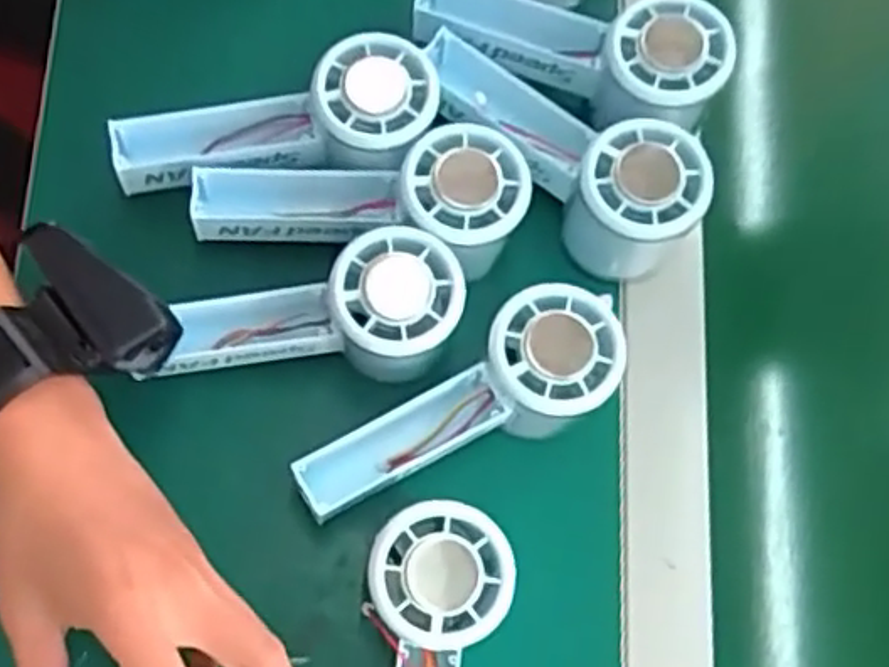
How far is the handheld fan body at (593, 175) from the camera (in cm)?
45.0
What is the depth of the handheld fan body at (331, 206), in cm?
43.9
